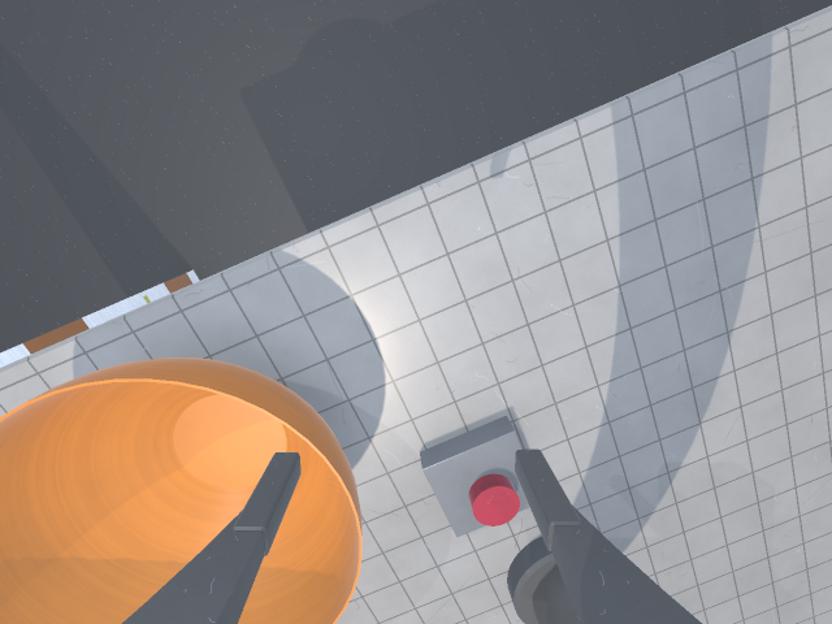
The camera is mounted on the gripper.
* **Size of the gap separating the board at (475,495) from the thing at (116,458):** 57 mm
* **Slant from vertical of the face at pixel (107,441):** 45°
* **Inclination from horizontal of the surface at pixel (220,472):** 0°
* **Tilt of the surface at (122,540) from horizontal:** 53°
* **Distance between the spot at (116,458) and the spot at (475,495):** 228 mm
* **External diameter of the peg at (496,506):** 33 mm
